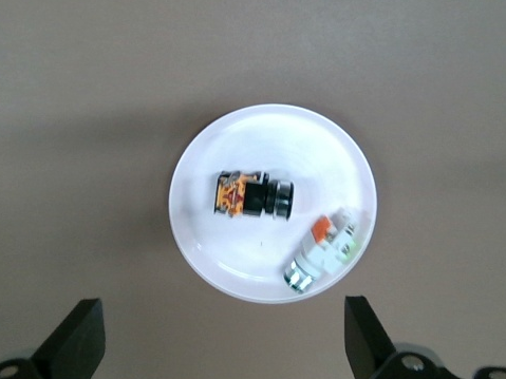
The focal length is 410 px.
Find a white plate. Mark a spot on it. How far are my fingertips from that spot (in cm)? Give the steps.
Where the fingertips would meet: pixel (223, 304), depth ≈ 16.4 cm
White plate: pixel (242, 253), depth ≈ 39.0 cm
Forward = object depth - fingertip depth = 39.0 - 16.4 = 22.6 cm
Right of the fingertips ≈ 0.3 cm
Down from the fingertips ≈ 3.4 cm
Distance = √(forward² + right² + down²) = √(22.6² + 0.3² + 3.4²) = 22.9 cm
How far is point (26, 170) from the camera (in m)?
0.379
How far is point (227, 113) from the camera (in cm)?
36.8
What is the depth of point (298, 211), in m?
0.382
